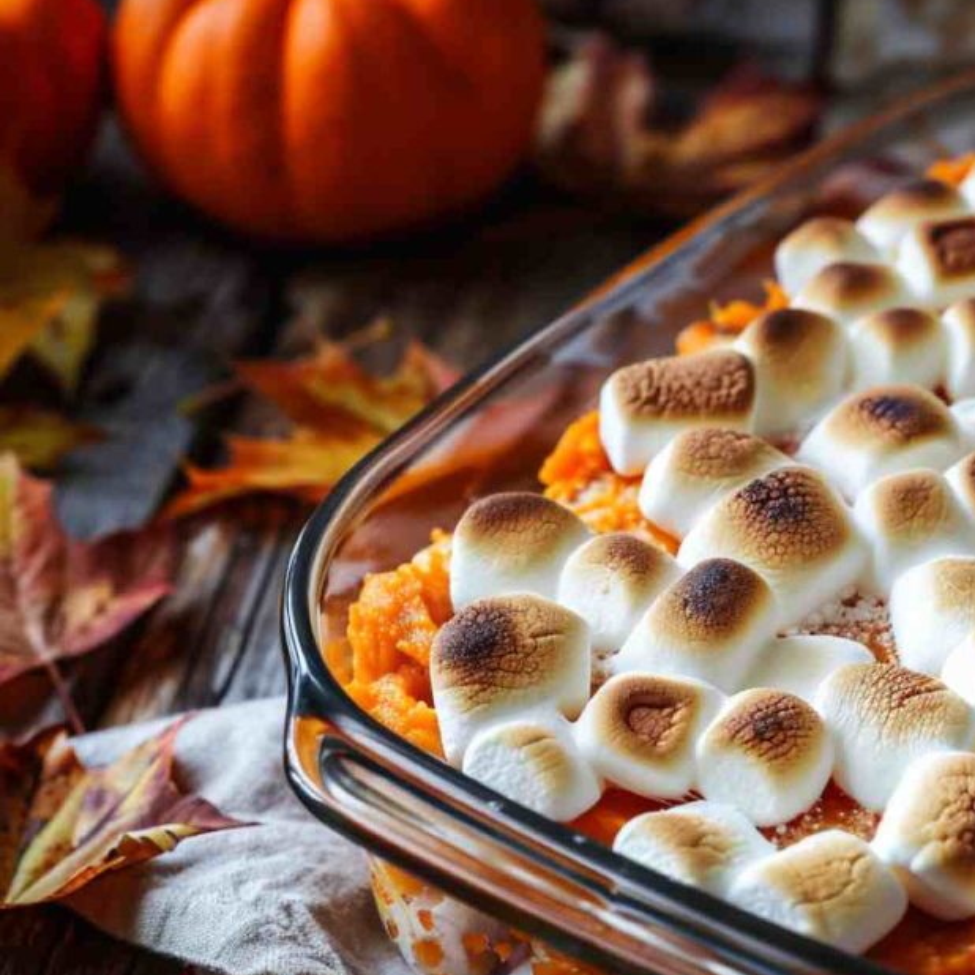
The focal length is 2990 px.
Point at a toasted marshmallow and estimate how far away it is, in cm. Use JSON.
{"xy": [824, 890], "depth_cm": 52.4}
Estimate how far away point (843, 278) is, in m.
0.679
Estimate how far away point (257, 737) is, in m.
0.682
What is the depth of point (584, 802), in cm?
55.5
